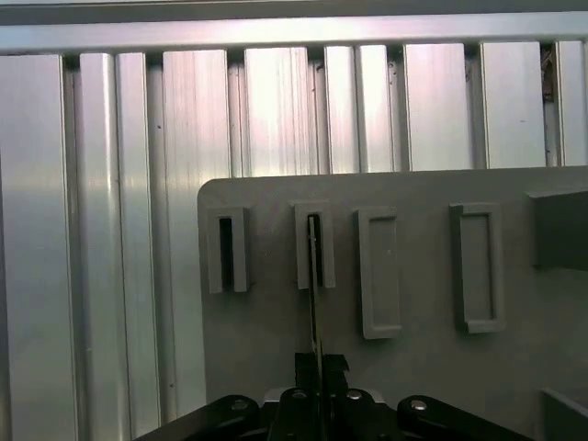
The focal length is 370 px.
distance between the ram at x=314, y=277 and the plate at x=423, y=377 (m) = 0.074
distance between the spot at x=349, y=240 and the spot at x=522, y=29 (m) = 0.140
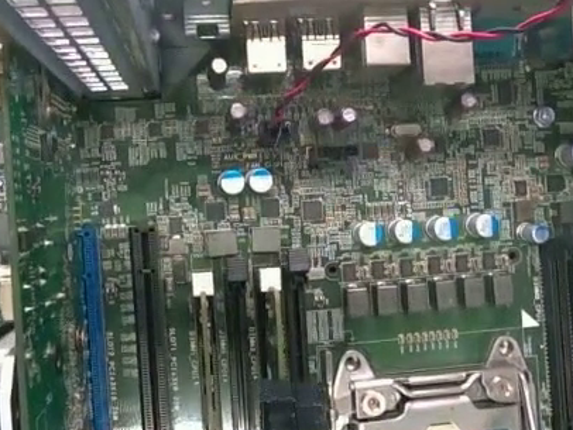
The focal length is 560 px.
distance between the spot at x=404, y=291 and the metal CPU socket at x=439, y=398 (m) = 0.039
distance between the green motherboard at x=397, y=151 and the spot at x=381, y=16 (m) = 0.050
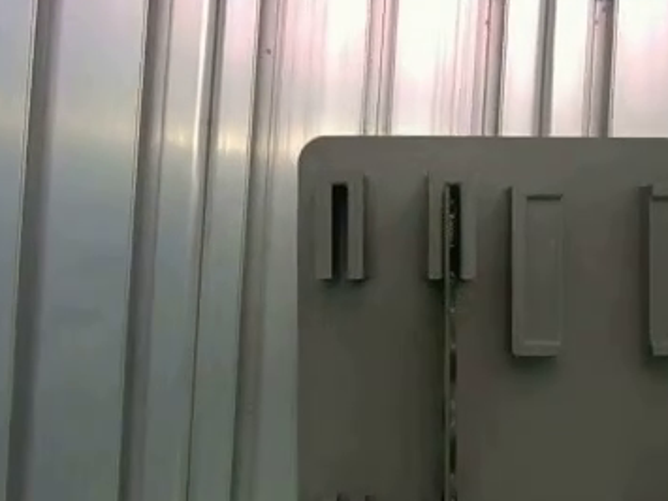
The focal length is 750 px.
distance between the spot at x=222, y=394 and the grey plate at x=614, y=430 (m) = 0.139
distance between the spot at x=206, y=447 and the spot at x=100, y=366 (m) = 0.047
